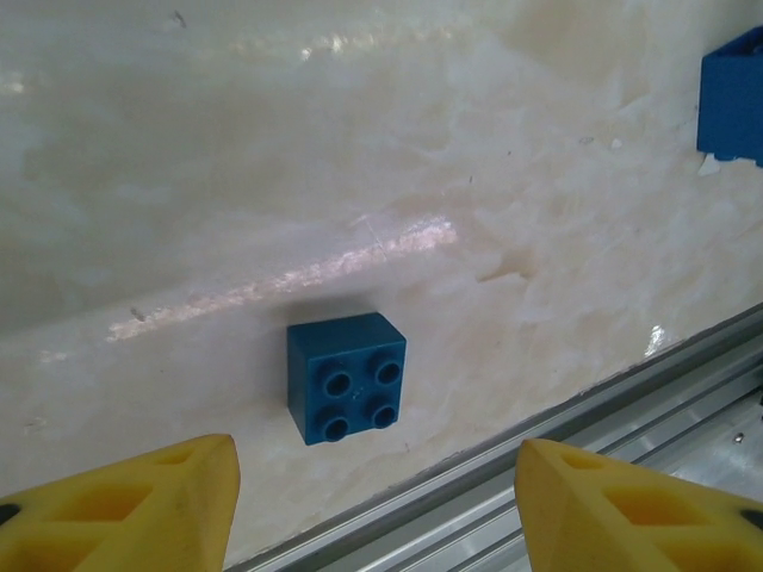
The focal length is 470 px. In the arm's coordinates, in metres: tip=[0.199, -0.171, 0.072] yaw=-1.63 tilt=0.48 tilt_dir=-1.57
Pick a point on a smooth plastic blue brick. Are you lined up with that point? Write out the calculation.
Smooth plastic blue brick: pixel (345, 378)
Where the gripper would land: (299, 348)
Error right in the image ≈ 0.011 m
Error up in the image ≈ -0.009 m
Image right, in the arm's axes = (cos(yaw), sin(yaw)) = (cos(-1.63), sin(-1.63)) = (-0.059, -0.998)
Image up, in the arm's axes = (-sin(yaw), cos(yaw)) = (0.998, -0.059)
Move = error right · image right + error up · image up = 0.011 · (-0.059, -0.998) + (-0.009) · (0.998, -0.059) = (-0.010, -0.010) m
Goal = tip + move = (0.199, -0.171) + (-0.010, -0.010) = (0.189, -0.181) m
Length of the move = √((-0.010)² + (-0.010)²) = 0.014 m
Lined up (within 0.02 m)? 0.014 < 0.02, so yes
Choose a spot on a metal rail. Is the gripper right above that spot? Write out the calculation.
Metal rail: pixel (644, 411)
Where the gripper would land: (299, 348)
Error right in the image ≈ 0.203 m
Error up in the image ≈ -0.103 m
Image right, in the arm's axes = (cos(yaw), sin(yaw)) = (cos(-1.63), sin(-1.63)) = (-0.059, -0.998)
Image up, in the arm's axes = (-sin(yaw), cos(yaw)) = (0.998, -0.059)
Move = error right · image right + error up · image up = 0.203 · (-0.059, -0.998) + (-0.103) · (0.998, -0.059) = (-0.115, -0.197) m
Goal = tip + move = (0.199, -0.171) + (-0.115, -0.197) = (0.084, -0.368) m
Length of the move = √((-0.115)² + (-0.197)²) = 0.228 m
Lined up (within 0.02 m)? 0.228 ≥ 0.02, so no
